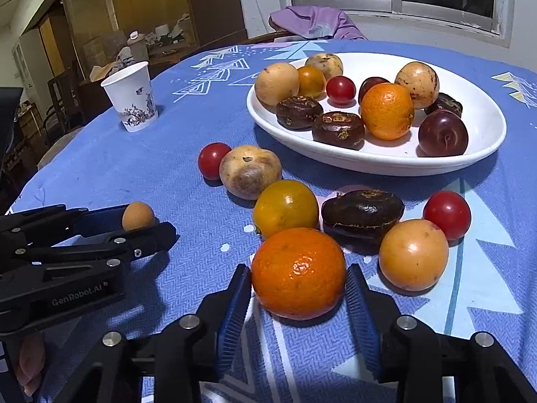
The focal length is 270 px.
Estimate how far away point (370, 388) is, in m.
0.10
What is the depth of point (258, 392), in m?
0.10
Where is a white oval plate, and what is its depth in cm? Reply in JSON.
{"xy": [396, 158], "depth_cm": 15.2}
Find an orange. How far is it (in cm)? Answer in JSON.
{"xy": [298, 267], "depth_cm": 11.1}
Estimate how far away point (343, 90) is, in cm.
25.4
